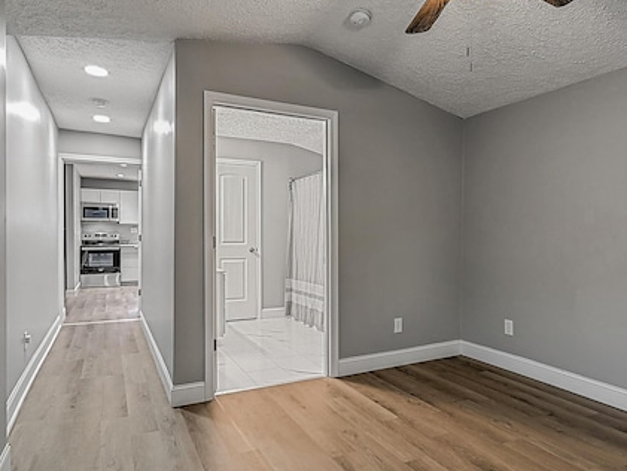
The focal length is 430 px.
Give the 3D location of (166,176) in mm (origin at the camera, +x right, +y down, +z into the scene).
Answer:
(-1185, -476, 3559)

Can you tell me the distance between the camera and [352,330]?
3628 millimetres

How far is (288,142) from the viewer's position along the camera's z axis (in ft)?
19.8

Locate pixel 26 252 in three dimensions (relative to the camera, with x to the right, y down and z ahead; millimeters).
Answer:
(-2246, 134, 3506)

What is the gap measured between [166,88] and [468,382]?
11.2 feet

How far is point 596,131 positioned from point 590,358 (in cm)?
164

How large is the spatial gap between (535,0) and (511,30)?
0.30m

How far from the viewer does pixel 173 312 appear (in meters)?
3.07

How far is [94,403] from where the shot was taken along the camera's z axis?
3.10m

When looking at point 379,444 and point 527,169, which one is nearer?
point 379,444

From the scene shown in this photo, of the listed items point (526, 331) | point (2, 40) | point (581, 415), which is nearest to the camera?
point (2, 40)

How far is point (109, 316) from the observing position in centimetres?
623

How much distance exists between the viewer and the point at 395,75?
3601 mm

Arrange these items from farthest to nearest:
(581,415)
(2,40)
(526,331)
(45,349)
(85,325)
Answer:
1. (85,325)
2. (45,349)
3. (526,331)
4. (581,415)
5. (2,40)

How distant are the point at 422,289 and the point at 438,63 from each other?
194cm

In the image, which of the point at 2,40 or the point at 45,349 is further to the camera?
the point at 45,349

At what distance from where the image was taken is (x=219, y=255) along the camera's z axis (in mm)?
5896

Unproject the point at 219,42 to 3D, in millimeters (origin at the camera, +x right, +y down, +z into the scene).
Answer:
(-673, -1398, 3167)

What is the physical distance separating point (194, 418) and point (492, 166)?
317 cm

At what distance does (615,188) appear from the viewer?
114 inches

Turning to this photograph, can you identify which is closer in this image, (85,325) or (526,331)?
(526,331)

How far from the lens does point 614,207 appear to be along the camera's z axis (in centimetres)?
291

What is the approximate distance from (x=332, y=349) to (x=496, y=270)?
1.63 meters
